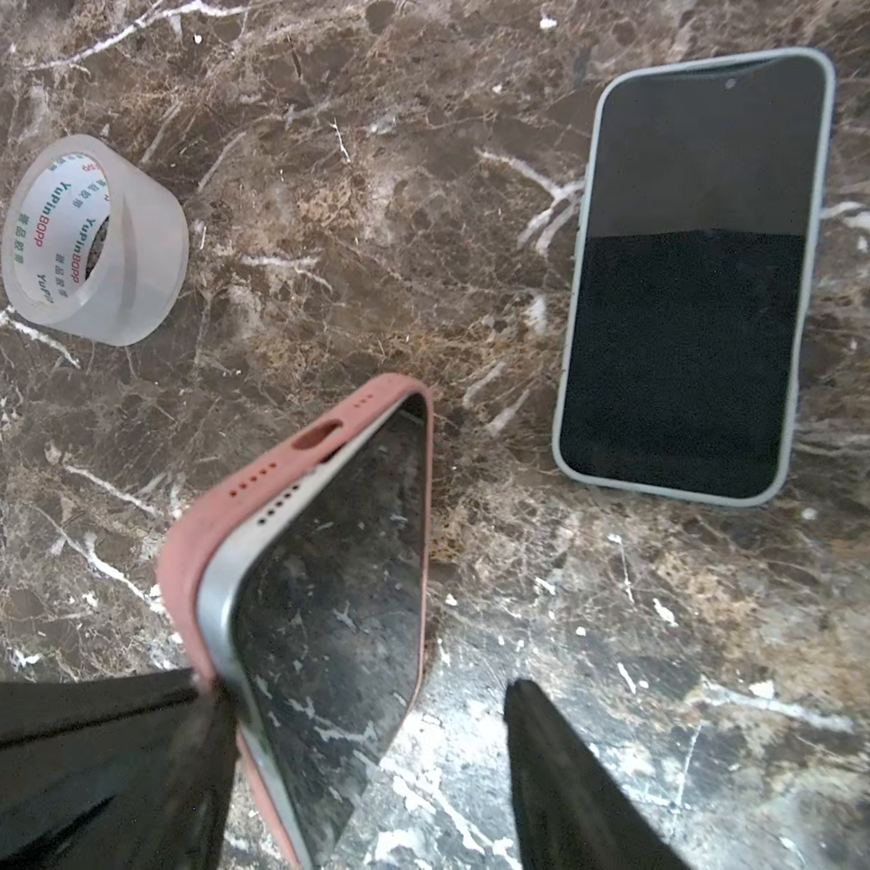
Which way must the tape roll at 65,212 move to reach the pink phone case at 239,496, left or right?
Right.

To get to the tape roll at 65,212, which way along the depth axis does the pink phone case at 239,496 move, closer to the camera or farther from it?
Farther.

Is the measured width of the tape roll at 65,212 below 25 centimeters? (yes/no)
Yes.

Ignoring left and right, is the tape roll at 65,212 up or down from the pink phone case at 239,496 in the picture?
Up.

